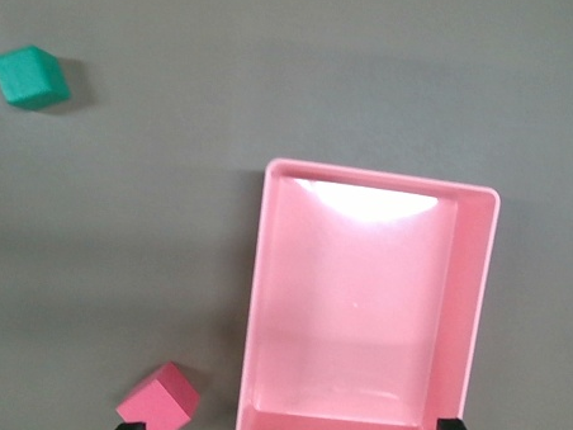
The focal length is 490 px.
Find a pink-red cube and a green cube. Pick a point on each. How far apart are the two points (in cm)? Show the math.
Pink-red cube: at (162, 402), depth: about 54.8 cm
Green cube: at (31, 76), depth: about 50.4 cm
Difference in the image plane: about 37.2 cm
Depth difference = 54.8 - 50.4 = 4.4 cm
Straight-line distance = sqrt(difference in the image plane^2 + depth difference^2) = sqrt(37.2^2 + 4.4^2) = 37.5 cm
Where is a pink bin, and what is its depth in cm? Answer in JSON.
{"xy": [370, 267], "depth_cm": 60.2}
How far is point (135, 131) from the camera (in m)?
0.566
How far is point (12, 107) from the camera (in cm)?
55.4
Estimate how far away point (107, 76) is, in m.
0.556
